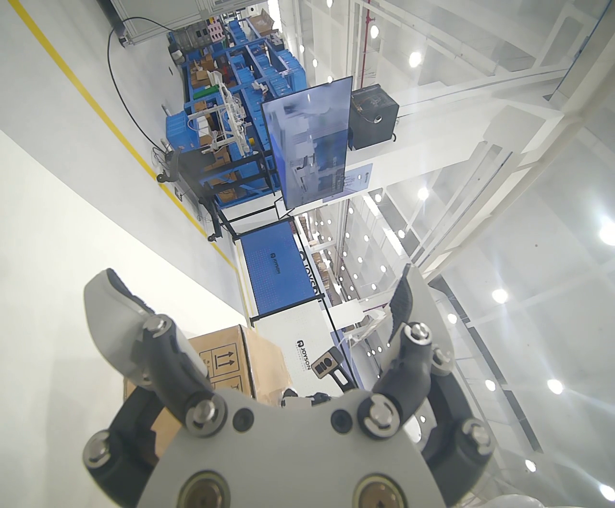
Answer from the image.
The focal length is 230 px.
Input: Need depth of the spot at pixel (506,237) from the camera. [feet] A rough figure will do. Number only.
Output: 14
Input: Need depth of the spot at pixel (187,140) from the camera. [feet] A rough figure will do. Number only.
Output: 9
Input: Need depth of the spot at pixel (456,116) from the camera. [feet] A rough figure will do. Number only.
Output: 11
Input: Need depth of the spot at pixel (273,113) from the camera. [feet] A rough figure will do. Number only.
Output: 6
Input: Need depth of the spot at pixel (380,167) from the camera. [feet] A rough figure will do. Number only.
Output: 12
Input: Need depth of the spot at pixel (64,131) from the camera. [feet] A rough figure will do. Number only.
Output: 4
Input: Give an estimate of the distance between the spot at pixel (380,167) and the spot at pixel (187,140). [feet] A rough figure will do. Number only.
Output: 9
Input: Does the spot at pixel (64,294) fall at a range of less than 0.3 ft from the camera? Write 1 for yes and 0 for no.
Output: 0
